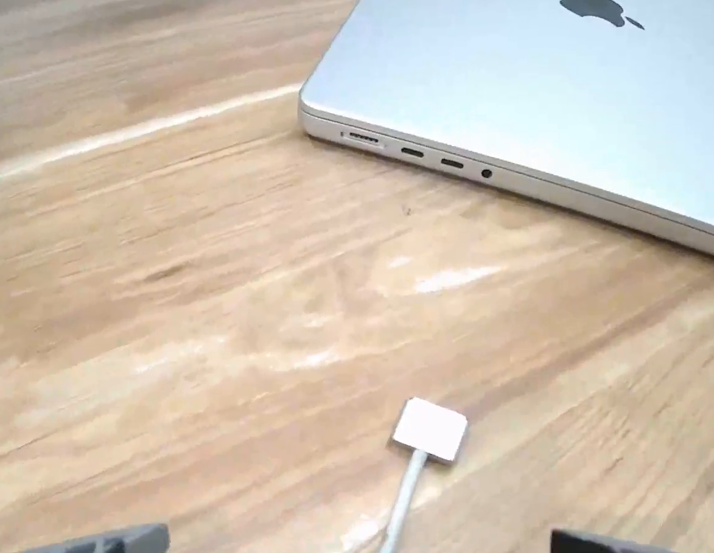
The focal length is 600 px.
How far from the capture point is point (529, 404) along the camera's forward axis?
0.548 ft

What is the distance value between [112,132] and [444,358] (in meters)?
0.150

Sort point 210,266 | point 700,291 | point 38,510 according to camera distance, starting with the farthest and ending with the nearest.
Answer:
1. point 700,291
2. point 210,266
3. point 38,510

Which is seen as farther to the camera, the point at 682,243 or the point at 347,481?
the point at 682,243

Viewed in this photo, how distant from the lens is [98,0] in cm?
29.2

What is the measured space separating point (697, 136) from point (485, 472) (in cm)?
18.0

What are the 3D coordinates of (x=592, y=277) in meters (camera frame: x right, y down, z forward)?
(0.082, -0.001, 0.204)

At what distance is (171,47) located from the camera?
0.269 meters

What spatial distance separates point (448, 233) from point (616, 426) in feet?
0.279

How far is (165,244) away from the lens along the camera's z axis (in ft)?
0.626

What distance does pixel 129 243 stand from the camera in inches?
7.44

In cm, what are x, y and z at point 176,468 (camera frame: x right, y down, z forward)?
(-4.6, 4.7, 14.2)

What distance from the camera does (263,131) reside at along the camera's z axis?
0.235 m

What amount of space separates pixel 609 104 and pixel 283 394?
0.606ft

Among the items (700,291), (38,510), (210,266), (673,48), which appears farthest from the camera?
(673,48)

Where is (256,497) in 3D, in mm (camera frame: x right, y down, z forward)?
(-25, 53, 139)

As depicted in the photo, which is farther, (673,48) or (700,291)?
(673,48)

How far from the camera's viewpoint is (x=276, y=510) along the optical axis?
138 mm

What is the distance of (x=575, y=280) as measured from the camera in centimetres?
20.2

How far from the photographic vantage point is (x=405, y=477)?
145 millimetres

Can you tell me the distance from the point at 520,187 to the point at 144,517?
6.55 inches

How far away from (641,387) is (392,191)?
108 mm

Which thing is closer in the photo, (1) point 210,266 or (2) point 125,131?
(1) point 210,266
